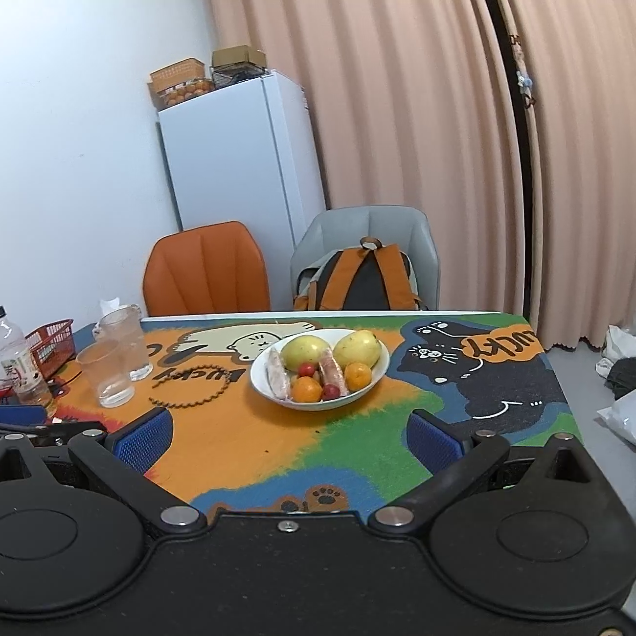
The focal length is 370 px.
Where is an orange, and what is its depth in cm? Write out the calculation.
Position in the image: (306, 389)
Endpoints: (291, 389), (322, 389)
Apparent size = 322 - 291 = 31 px
True size ≈ 4.0 cm
Depth = focal length × true size / apparent size = 370 × 4.0 / 31 = 47.7 cm
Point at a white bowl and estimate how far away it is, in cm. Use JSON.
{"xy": [259, 380], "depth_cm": 52.7}
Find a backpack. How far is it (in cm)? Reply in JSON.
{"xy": [354, 279], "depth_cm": 100.2}
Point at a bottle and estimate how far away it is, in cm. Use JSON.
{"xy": [31, 389], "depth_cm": 53.6}
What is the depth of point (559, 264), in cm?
140.6
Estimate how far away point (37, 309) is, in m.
0.88
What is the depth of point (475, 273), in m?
1.62
